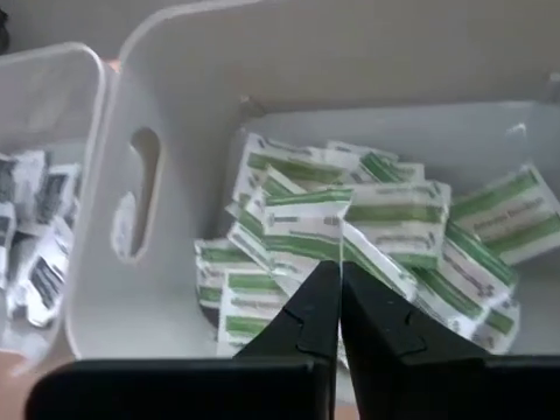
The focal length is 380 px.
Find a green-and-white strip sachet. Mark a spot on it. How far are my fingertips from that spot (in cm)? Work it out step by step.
Where the fingertips would meet: at (341, 274), depth: about 10.9 cm
Green-and-white strip sachet: at (512, 214), depth: about 15.3 cm
Ahead = object depth - fingertip depth = 15.3 - 10.9 = 4.4 cm
Right of the fingertips: about 7.4 cm
Down from the fingertips: about -1.7 cm
Straight-line distance = sqrt(ahead^2 + right^2 + down^2) = sqrt(4.4^2 + 7.4^2 + (-1.7)^2) = 8.8 cm
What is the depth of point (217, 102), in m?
0.194
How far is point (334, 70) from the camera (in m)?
0.165
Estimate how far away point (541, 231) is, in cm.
14.8
